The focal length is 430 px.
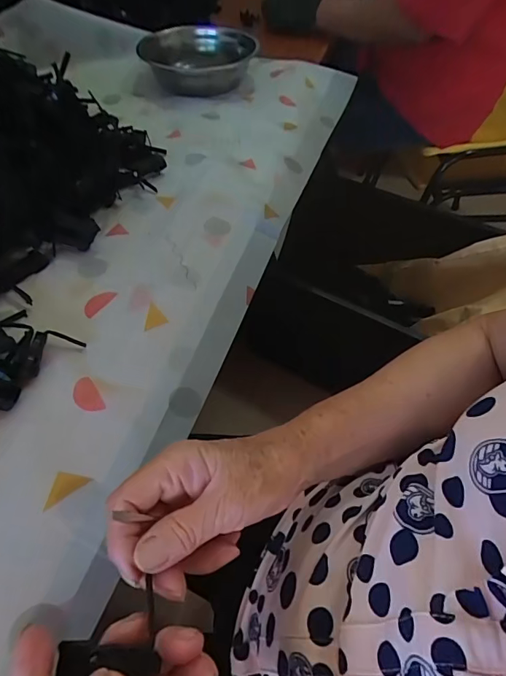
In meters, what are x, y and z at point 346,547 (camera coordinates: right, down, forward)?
(0.060, 0.134, 0.279)

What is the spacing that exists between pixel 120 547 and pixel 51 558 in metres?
0.108

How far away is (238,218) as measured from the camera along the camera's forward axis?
52.4 cm

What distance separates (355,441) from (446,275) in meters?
0.820

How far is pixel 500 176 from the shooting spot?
1032 mm

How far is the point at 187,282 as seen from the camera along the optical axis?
0.461 m

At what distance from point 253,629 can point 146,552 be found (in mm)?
161

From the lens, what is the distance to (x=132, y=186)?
56.6 cm

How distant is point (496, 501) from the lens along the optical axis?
0.212 m

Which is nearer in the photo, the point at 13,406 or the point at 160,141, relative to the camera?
the point at 13,406

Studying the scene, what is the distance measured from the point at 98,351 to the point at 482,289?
0.897m

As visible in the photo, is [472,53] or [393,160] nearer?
[472,53]

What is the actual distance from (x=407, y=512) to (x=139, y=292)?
32.1 cm

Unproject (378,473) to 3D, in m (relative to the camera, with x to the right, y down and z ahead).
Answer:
(0.097, 0.104, 0.334)

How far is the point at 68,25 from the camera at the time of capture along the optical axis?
812 mm

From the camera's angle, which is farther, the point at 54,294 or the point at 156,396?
the point at 54,294

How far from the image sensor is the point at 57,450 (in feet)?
1.109

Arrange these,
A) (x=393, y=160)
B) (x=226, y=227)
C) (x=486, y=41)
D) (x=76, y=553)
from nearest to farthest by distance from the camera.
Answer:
(x=76, y=553), (x=226, y=227), (x=486, y=41), (x=393, y=160)

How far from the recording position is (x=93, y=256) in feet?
1.605

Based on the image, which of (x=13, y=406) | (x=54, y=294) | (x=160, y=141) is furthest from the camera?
(x=160, y=141)

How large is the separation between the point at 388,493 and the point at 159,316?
0.260m

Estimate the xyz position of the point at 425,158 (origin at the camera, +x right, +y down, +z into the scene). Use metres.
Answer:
(0.399, -0.414, 1.005)

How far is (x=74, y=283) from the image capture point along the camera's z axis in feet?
1.512
